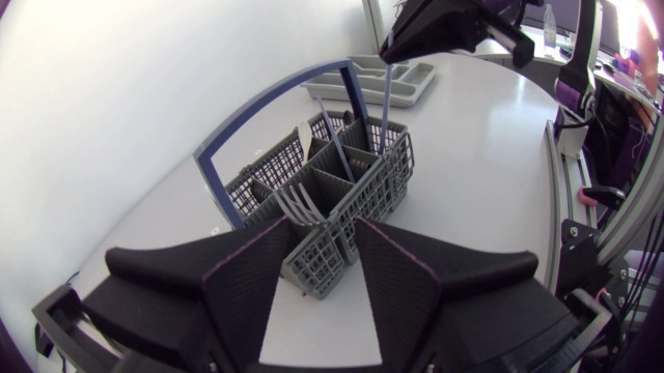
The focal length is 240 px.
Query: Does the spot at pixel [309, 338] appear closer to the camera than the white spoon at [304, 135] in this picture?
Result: yes
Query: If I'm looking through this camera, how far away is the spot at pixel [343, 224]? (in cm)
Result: 23.5
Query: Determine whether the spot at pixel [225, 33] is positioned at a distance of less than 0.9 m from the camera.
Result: yes
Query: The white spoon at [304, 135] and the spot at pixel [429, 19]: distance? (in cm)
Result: 23.0
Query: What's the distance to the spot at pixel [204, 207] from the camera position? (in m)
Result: 0.454
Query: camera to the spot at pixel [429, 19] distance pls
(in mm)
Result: 140
